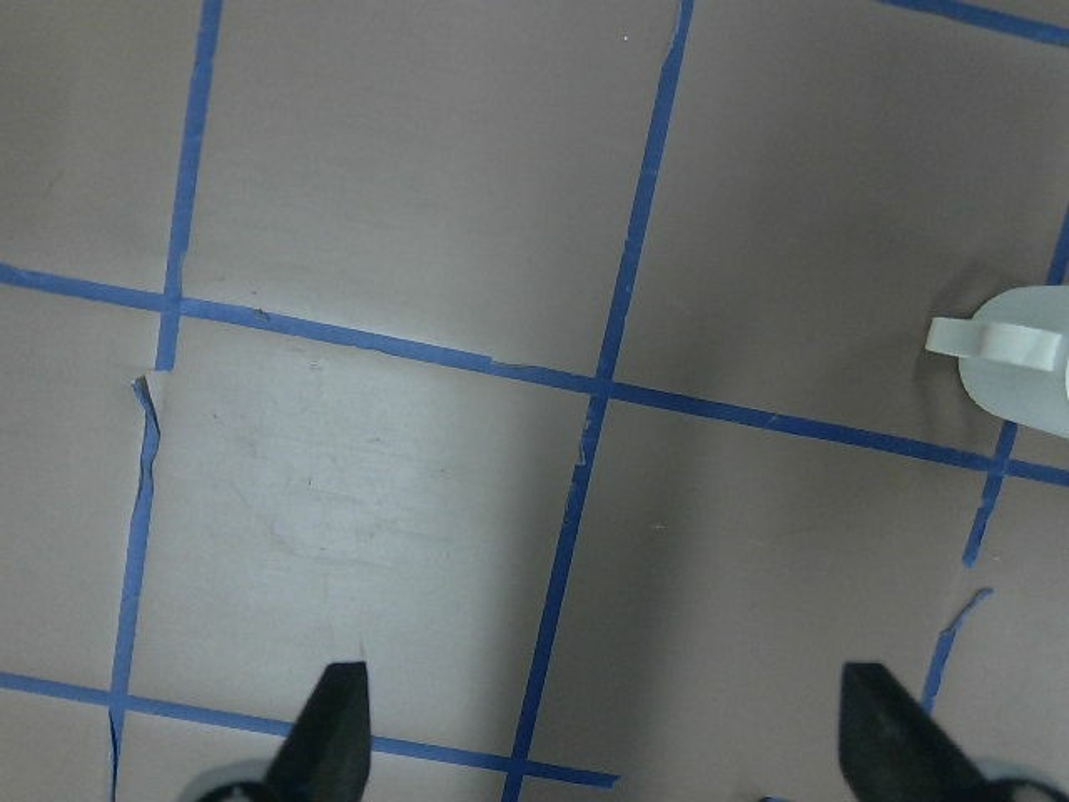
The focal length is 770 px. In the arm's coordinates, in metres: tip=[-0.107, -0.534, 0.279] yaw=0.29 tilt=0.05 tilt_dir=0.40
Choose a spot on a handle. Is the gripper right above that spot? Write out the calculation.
Handle: pixel (1008, 343)
Where the gripper would land: (540, 451)
Offset right in the image ≈ 0.219 m
Offset up in the image ≈ 0.059 m
Image right, in the arm's axes = (cos(yaw), sin(yaw)) = (cos(0.29), sin(0.29)) = (0.958, 0.286)
Image up, in the arm's axes = (-sin(yaw), cos(yaw)) = (-0.286, 0.958)
Move = offset right × image right + offset up × image up = 0.219 × (0.958, 0.286) + 0.059 × (-0.286, 0.958) = (0.193, 0.119) m
Goal = tip + move = (-0.107, -0.534) + (0.193, 0.119) = (0.086, -0.415) m
Length of the move = √(0.193² + 0.119²) = 0.227 m
Lined up (within 0.02 m)? 0.227 ≥ 0.02, so no
